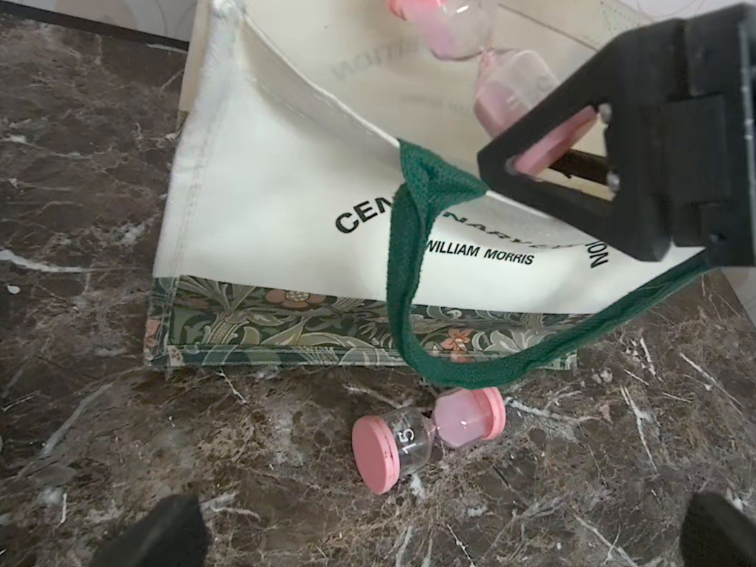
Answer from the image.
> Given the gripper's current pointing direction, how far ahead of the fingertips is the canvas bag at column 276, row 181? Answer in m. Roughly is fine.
0.14 m
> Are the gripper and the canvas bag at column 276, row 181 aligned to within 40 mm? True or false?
False
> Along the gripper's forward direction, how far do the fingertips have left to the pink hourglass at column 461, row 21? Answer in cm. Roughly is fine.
19 cm
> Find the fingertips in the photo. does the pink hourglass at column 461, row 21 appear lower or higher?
Higher
